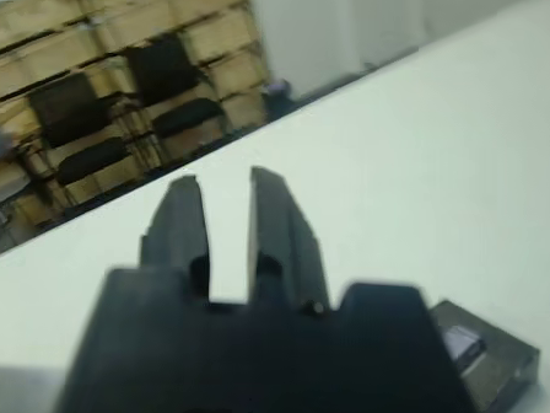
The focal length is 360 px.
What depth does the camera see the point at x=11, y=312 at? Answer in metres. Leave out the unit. 0.405
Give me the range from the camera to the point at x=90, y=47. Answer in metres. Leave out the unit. 2.756
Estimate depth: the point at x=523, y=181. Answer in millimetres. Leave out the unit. 354
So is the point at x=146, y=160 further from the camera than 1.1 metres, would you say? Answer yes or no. Yes.
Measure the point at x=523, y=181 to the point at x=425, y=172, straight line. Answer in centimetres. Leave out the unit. 8.8
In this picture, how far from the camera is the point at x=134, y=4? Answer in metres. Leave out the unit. 2.765
